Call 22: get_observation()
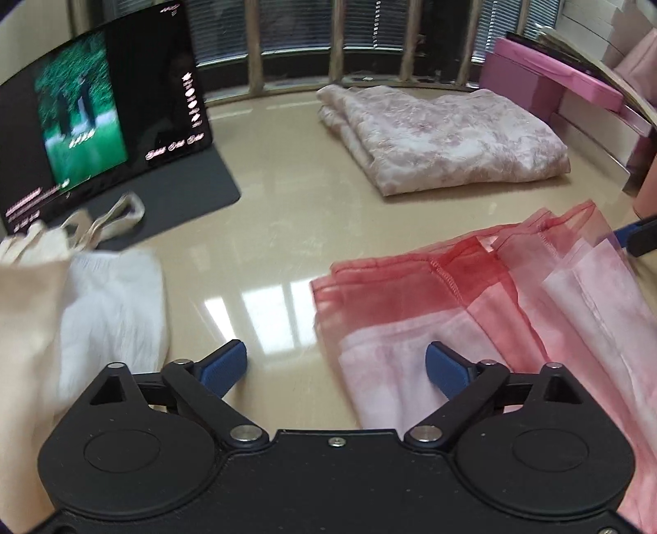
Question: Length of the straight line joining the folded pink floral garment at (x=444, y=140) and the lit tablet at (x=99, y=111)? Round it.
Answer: 14 in.

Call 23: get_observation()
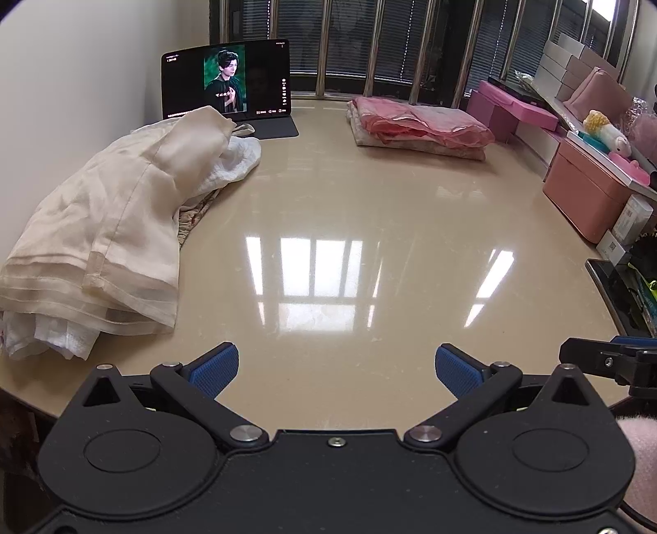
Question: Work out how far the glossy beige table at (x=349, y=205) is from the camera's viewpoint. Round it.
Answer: 16 in.

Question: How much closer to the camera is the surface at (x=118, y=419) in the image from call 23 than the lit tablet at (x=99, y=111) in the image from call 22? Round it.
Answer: 6 in.

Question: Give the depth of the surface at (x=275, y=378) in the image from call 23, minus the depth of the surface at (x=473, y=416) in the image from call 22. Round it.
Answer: 7 in.

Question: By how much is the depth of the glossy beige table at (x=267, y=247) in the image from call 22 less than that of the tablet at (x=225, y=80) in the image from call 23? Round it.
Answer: 13 in.

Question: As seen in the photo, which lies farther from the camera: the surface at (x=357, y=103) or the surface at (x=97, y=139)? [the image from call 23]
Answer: The surface at (x=357, y=103).

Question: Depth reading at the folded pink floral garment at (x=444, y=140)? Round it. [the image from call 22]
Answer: 11 in.

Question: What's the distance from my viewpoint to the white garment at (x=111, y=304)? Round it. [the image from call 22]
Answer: 5 in.

